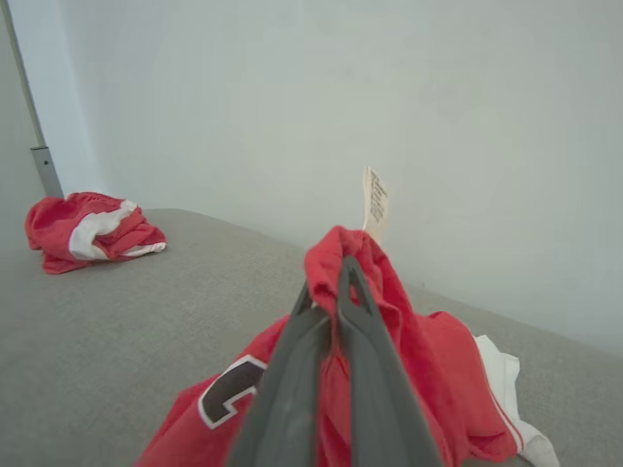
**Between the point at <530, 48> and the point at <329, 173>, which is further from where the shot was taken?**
The point at <329, 173>

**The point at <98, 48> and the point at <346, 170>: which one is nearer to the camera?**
The point at <346, 170>

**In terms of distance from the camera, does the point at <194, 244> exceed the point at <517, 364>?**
Yes

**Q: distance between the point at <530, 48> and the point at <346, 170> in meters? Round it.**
~0.32 meters

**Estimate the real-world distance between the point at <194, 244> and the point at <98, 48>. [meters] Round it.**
~0.78 meters

